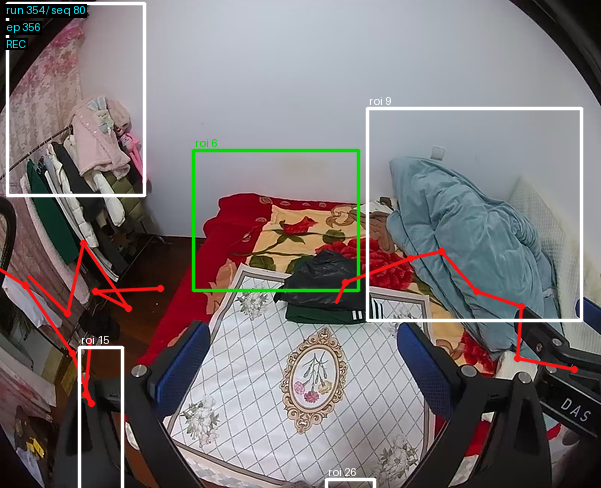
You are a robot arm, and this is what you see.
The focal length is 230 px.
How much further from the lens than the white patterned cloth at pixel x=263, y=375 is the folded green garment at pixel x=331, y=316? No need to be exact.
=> That's about 11 cm.
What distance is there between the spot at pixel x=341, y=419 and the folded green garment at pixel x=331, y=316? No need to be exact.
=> They're about 35 cm apart.
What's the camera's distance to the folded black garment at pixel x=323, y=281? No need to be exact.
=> Its depth is about 78 cm.
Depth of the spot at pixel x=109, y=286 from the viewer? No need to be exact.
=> About 125 cm from the camera.
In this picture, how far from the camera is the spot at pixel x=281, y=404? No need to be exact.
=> About 58 cm from the camera.
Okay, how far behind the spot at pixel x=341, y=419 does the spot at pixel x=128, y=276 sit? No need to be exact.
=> The spot at pixel x=128, y=276 sits 95 cm further back.
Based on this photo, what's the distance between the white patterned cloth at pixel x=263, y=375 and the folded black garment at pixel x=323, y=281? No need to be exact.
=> My estimate is 38 cm.
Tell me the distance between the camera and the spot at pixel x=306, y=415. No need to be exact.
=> 55 cm, roughly.
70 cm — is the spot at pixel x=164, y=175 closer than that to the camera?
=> Nope
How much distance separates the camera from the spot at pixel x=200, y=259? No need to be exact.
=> Its depth is about 100 cm.
